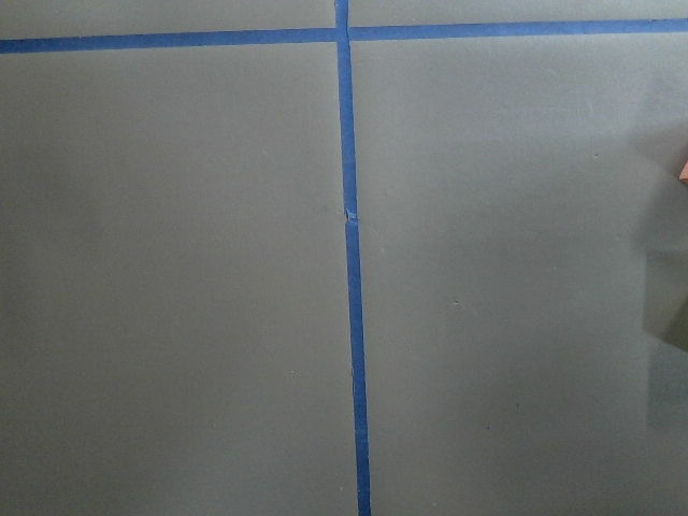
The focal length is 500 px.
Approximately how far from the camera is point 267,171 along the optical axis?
1.229ft

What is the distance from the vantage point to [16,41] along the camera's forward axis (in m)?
0.361

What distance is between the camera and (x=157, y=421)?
0.383 meters

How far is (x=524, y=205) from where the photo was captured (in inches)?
15.14

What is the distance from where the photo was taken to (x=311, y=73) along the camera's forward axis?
37.1cm

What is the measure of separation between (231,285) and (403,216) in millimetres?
141

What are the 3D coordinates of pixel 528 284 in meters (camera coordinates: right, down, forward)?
(0.143, 0.018, 0.389)

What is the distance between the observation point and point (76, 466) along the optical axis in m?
0.383

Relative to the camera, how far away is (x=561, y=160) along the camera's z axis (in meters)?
0.383

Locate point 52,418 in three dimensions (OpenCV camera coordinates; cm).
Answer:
(-22.3, 12.0, 38.0)

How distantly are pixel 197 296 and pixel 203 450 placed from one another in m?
0.121

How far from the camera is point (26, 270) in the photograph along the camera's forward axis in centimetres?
37.2

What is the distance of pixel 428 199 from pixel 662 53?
0.212 meters

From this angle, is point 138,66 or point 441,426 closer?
point 138,66

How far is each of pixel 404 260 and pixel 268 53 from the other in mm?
185

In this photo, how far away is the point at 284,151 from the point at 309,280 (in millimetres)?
99

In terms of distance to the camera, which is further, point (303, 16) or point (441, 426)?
point (441, 426)

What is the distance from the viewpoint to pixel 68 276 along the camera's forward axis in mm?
373

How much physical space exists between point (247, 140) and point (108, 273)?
0.145 m

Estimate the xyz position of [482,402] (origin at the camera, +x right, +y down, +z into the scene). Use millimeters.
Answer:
(108, 111, 393)
